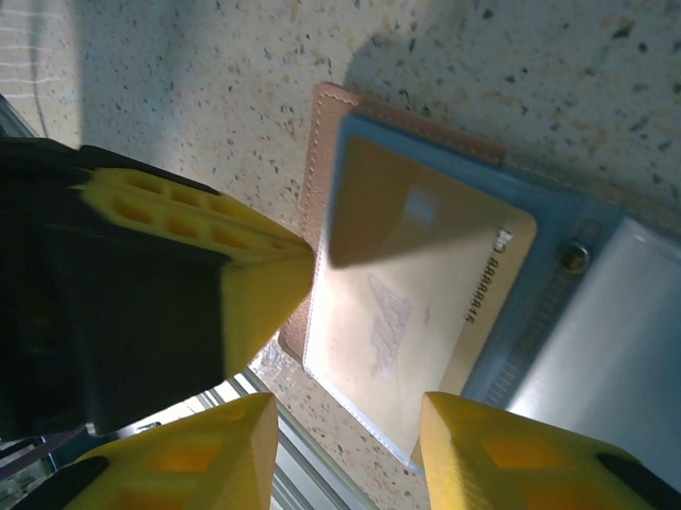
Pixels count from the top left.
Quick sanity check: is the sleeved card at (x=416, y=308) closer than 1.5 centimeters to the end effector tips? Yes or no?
No

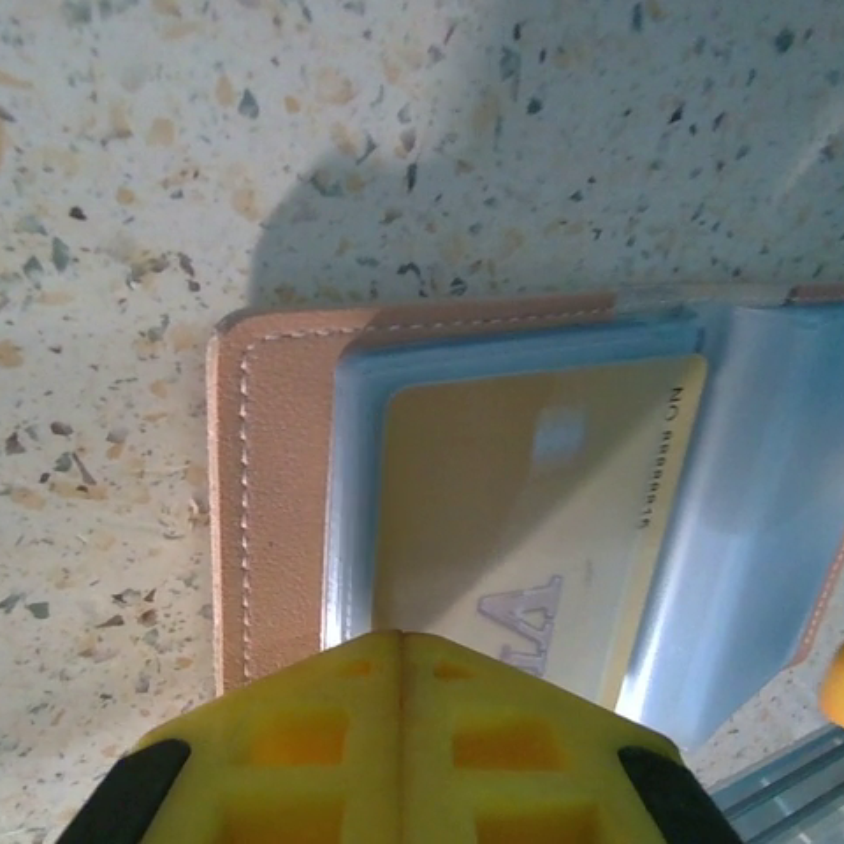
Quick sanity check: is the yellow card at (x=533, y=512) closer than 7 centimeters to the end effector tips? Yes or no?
Yes

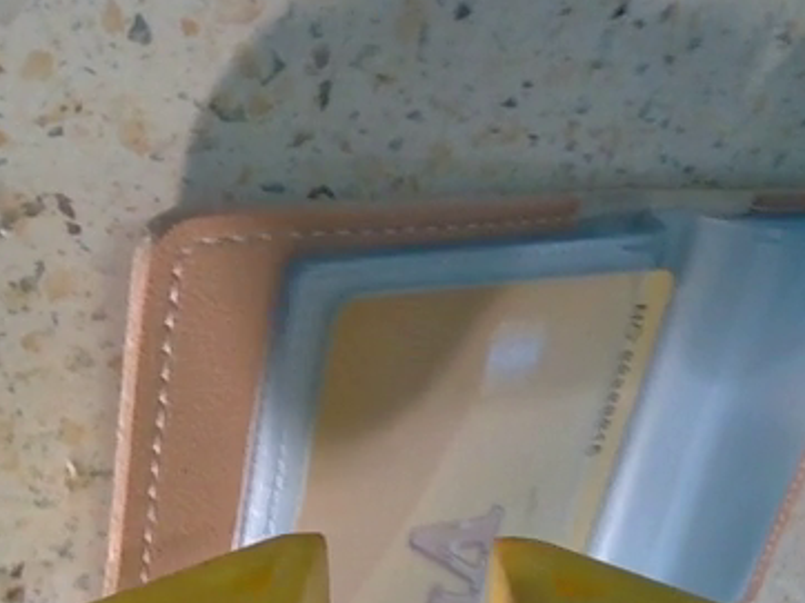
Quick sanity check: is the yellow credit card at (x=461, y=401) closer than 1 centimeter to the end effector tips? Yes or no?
No

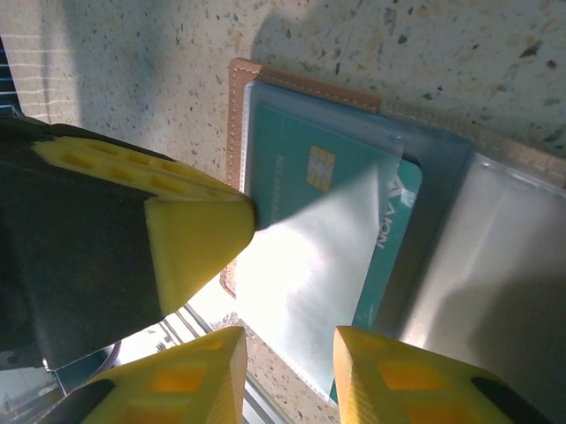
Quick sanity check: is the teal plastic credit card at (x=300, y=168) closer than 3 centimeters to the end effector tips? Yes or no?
No

